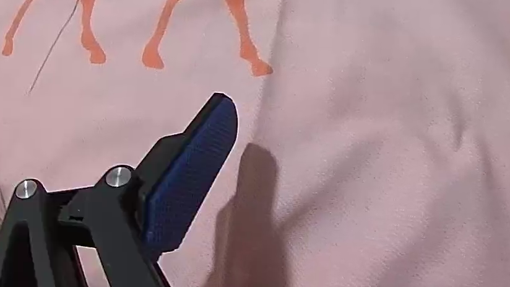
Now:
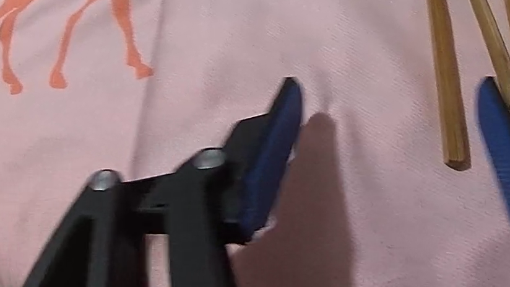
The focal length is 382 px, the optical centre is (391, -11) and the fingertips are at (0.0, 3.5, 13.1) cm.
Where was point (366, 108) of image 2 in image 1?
[495, 140]
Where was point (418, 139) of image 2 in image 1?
out of view
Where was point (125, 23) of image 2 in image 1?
[239, 11]
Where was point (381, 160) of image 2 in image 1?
[508, 191]
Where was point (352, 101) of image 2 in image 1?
[484, 131]
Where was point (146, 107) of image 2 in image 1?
[264, 108]
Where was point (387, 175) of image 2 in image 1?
out of view
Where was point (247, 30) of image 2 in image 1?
[376, 42]
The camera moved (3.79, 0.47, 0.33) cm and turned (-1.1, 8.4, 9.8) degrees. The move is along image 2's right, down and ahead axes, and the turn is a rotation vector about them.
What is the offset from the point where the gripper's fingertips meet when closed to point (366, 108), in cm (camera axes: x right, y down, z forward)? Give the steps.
Same point in image 1: (495, 140)
Lens distortion: too large to triangulate
Estimated depth: about 13.4 cm
Right of the camera = (x - centre x) * depth / focal length = (366 - 391) * 13.4 / 382 = -0.9 cm
Down from the camera = (y - centre y) * depth / focal length = (108 - (-11)) * 13.4 / 382 = 4.2 cm
From the fingertips = (right, down, depth) - fingertips = (-0.9, 4.2, 13.4) - (0.0, 3.5, 13.1) = (-0.9, 0.7, 0.3) cm
Is that point where the fingertips would close? yes
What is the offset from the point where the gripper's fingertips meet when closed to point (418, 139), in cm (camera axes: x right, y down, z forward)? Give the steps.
Same point in image 1: out of view, so can't triangulate
Estimated depth: about 12.5 cm
Right of the camera: about 0.9 cm
Down from the camera: about 5.2 cm
From the fingertips = (right, down, depth) - fingertips = (0.9, 5.2, 12.5) - (0.0, 3.5, 13.1) = (0.9, 1.7, -0.6) cm
Is that point where the fingertips would close? maybe
